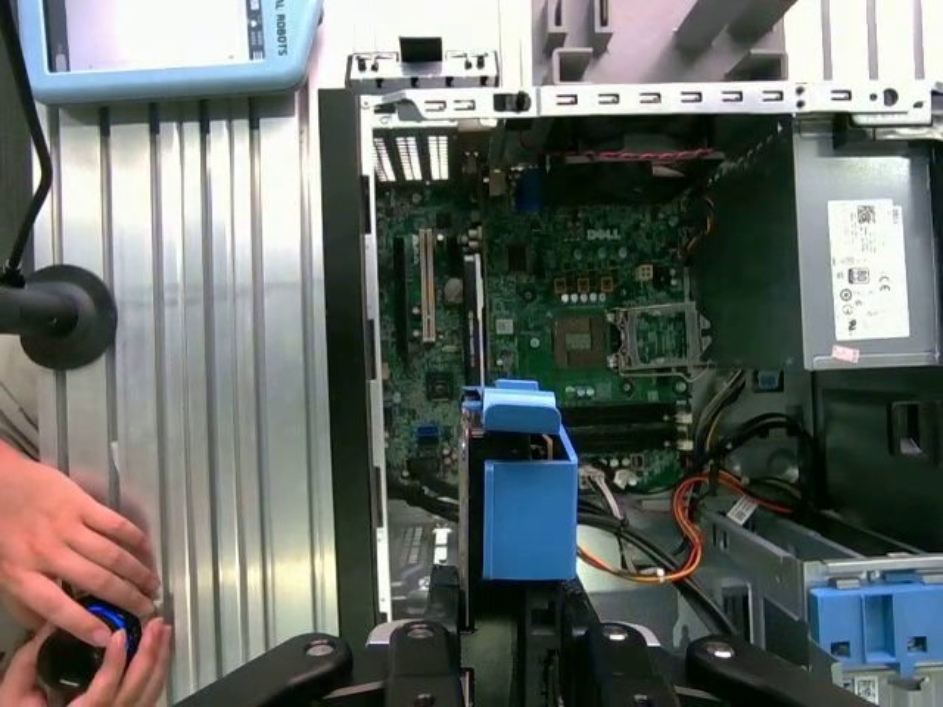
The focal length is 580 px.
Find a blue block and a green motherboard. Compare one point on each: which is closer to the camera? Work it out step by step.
Blue block: at (875, 625), depth ≈ 31.1 cm
Green motherboard: at (591, 317), depth ≈ 45.6 cm
Depths: 31.1 < 45.6
Closer to the camera: blue block
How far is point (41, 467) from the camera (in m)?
0.446
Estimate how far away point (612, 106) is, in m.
0.302
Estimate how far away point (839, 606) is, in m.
0.306
